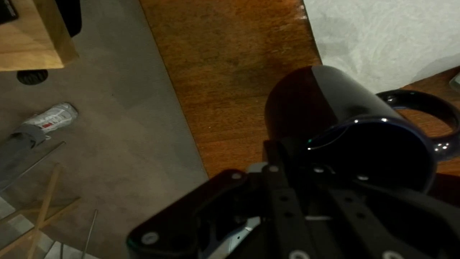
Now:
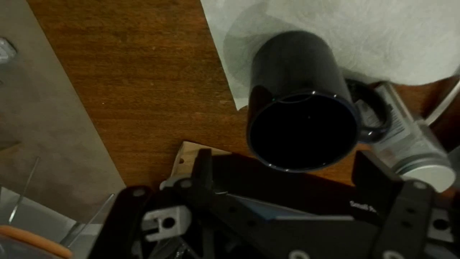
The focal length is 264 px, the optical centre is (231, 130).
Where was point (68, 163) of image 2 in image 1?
[123, 212]
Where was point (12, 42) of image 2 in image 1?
[75, 106]
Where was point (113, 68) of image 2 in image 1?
[223, 92]
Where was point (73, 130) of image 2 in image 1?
[127, 178]
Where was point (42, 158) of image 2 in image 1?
[99, 211]
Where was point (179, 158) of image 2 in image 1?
hidden
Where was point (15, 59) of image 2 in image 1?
[77, 120]
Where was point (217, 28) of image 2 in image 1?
[323, 40]
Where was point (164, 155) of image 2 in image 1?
hidden
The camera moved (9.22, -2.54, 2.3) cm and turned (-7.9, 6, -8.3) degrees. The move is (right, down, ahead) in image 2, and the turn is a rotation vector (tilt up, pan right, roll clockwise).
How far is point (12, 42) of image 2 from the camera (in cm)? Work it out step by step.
Same point in image 1: (75, 106)
Lens distortion: small
Corrected for the turn = (75, 106) rotated by (7.9, -6, 8.3) degrees = (38, 39)
Disparity in x = 38 − 12 = 26 px
Pixels from centre = 38 − 231 = -193 px
Depth = (focal length × move right − pixels from centre × move ahead) ÷ disparity = (264 × 9.22 − (-193) × 2.3) ÷ 26 = (2434.08 − (-443.9)) ÷ 26 = 2877.98 ÷ 26 = 110.7 cm
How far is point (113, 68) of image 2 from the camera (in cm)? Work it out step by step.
Same point in image 1: (223, 92)
Lens distortion: small
Corrected for the turn = (223, 92) rotated by (7.9, -6, 8.3) degrees = (203, 51)
Disparity in x = 203 − 113 = 90 px
Pixels from centre = 203 − 231 = -28 px
Depth = (focal length × move right − pixels from centre × move ahead) ÷ disparity = (264 × 9.22 − (-28) × 2.3) ÷ 90 = (2434.08 − (-64.4)) ÷ 90 = 2498.48 ÷ 90 = 27.8 cm
